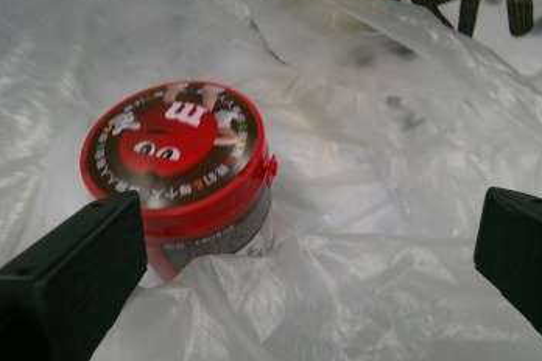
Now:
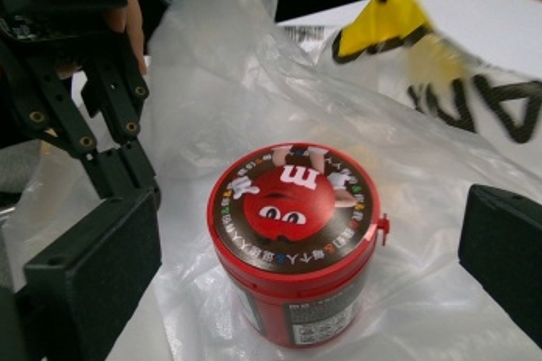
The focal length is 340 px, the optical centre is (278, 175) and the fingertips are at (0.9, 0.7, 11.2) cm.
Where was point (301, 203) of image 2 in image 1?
[179, 139]
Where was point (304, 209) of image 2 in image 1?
[181, 145]
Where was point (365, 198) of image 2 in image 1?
[249, 136]
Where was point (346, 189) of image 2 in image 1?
[231, 126]
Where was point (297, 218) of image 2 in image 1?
[171, 154]
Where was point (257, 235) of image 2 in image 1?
[127, 170]
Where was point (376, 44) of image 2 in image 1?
out of view
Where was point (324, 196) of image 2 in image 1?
[206, 133]
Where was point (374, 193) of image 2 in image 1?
[261, 131]
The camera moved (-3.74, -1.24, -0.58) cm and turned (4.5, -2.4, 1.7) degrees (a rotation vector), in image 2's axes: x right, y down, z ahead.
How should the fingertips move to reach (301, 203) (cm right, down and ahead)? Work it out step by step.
Match in image 1: (179, 139)
Lens distortion: small
Without the rotation = (179, 139) rotated by (-4.5, 2.4, -1.7) degrees = (194, 169)
Disparity in x = 194 - 301 = -107 px
Pixels from centre = 194 - 278 = -84 px
Depth = (focal length × move right - pixels from centre × move ahead) / disparity = (340 × (-3.74) - (-84) × (-0.58)) / (-107) = (-1271.6 - 48.72) / (-107) = -1320.32 / (-107) = 12.3 cm
Right of the camera = (x - centre x) × depth / focal length = (301 - 278) × 12.3 / 340 = 0.8 cm
Down from the camera = (y - centre y) × depth / focal length = (203 - 175) × 12.3 / 340 = 1.0 cm
Offset = (right, down, depth) - fingertips = (0.8, 1.0, 12.3) - (0.9, 0.7, 11.2) = (-0.1, 0.3, 1.1) cm
If I closed now, would that point be between the fingertips? maybe
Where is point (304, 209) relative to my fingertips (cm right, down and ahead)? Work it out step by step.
Match in image 1: (181, 145)
Lens distortion: small
Without the rotation = (181, 145) rotated by (-4.5, 2.4, -1.7) degrees = (196, 175)
Disparity in x = 196 - 304 = -108 px
Pixels from centre = 196 - 278 = -82 px
Depth = (focal length × move right - pixels from centre × move ahead) / disparity = (340 × (-3.74) - (-82) × (-0.58)) / (-108) = (-1271.6 - 47.56) / (-108) = -1319.16 / (-108) = 12.2 cm
Right of the camera = (x - centre x) × depth / focal length = (304 - 278) × 12.2 / 340 = 0.9 cm
Down from the camera = (y - centre y) × depth / focal length = (209 - 175) × 12.2 / 340 = 1.2 cm
Offset = (right, down, depth) - fingertips = (0.9, 1.2, 12.2) - (0.9, 0.7, 11.2) = (0.0, 0.5, 1.0) cm
If I closed now, would that point be between the fingertips? maybe
